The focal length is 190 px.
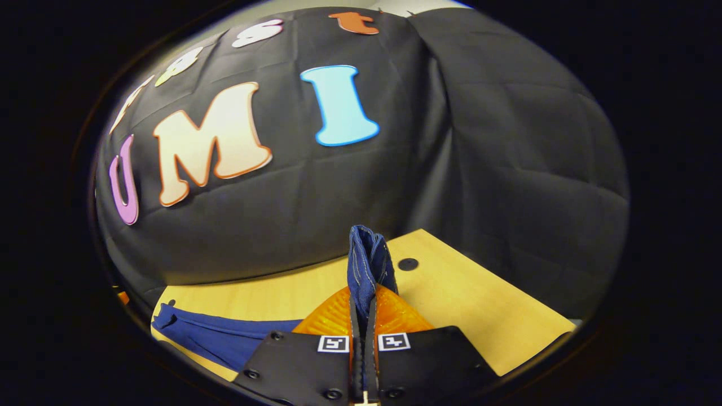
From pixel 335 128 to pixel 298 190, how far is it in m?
0.189

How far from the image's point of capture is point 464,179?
586 millimetres

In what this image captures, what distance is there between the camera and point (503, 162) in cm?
43.7

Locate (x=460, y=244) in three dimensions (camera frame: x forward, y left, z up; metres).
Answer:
(0.685, -0.428, -0.183)

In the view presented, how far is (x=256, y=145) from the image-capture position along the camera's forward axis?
334mm

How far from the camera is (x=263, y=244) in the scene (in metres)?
0.421

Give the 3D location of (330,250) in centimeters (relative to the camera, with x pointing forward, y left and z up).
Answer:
(49.8, 9.0, -14.1)

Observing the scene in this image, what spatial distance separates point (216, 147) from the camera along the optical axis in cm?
29.2

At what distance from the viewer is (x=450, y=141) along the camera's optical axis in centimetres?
55.3

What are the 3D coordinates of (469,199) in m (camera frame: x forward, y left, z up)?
(0.600, -0.407, 0.034)

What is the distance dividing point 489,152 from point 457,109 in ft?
0.672

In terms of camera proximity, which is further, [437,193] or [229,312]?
[437,193]

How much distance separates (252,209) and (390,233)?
1.322 feet

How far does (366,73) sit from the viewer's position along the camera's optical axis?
36.3 cm

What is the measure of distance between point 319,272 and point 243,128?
429 mm

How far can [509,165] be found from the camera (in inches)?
16.70

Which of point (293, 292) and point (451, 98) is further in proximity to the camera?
point (451, 98)

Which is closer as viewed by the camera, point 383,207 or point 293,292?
point 293,292

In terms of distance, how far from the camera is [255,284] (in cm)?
37.7

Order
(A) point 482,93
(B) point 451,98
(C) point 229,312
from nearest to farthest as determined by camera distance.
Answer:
(C) point 229,312 < (A) point 482,93 < (B) point 451,98

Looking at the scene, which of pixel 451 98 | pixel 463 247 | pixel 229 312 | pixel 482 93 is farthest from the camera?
pixel 463 247

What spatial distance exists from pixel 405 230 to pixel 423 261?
0.690ft

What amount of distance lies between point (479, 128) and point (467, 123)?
0.047m
